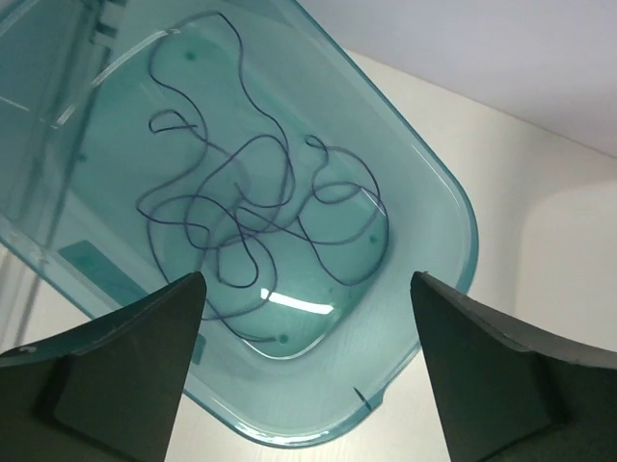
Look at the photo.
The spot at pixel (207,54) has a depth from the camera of 13.2 inches.
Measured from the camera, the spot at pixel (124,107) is 13.0 inches away.
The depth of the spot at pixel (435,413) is 15.4 inches.
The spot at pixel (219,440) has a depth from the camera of 13.9 inches.
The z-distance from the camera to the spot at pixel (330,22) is 13.0 inches.
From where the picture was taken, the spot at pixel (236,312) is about 13.7 inches away.
